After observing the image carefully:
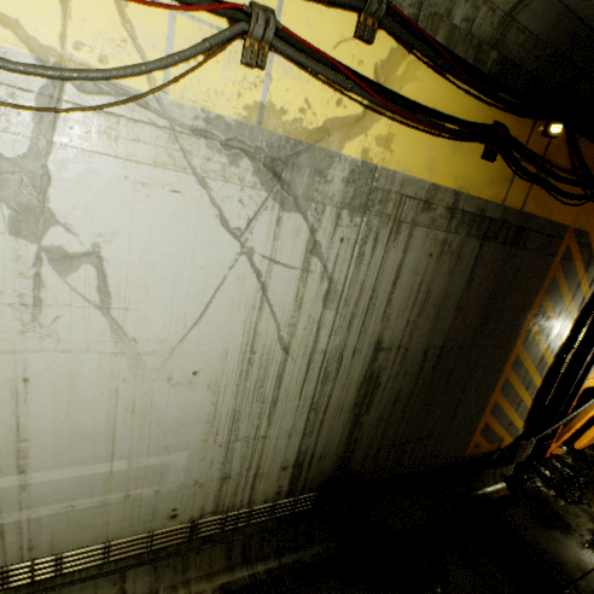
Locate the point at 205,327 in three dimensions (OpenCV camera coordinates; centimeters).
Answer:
(-88, 31, 376)

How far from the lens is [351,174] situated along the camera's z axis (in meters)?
3.93

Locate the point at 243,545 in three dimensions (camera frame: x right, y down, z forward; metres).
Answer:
(-0.74, 3.44, 5.08)

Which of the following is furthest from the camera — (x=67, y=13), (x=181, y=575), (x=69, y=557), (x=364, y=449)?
(x=364, y=449)

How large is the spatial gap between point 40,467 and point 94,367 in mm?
1108

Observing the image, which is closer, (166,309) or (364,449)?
(166,309)

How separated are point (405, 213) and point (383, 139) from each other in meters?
0.84

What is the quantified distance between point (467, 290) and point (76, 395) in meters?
4.89

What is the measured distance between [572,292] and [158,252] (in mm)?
6982

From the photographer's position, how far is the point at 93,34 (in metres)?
2.69

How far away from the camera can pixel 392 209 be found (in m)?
4.32

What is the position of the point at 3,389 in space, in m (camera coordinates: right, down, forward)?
(-2.38, 0.76, 3.11)

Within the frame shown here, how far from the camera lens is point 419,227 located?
15.0ft

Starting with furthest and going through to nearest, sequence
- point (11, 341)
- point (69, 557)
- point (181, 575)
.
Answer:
point (181, 575) → point (69, 557) → point (11, 341)

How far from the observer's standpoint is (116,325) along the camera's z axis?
336 centimetres

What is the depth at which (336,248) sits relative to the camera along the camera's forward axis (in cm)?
414

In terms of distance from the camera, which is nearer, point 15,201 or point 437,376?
point 15,201

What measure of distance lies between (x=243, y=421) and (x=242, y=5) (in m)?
3.79

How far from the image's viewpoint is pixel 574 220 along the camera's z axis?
6.00 m

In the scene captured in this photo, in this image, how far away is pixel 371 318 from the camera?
4736 millimetres

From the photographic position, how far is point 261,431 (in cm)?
455

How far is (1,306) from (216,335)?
5.61ft

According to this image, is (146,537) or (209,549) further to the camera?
(209,549)
